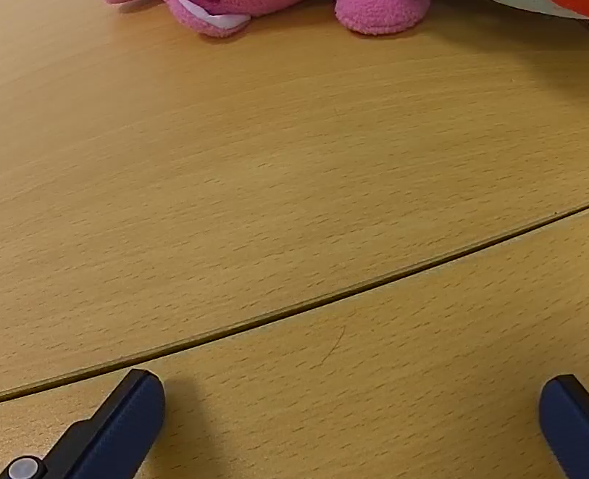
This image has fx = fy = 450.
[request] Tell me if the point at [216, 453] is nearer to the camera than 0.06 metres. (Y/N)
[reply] N.
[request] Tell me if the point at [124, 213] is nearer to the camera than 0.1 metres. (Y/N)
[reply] N.
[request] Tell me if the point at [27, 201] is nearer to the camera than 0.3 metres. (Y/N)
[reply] Y.
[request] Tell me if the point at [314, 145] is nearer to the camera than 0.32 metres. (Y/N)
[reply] Y.
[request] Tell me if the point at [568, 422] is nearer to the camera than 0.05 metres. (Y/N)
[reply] N.
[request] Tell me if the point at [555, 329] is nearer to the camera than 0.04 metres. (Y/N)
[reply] N.
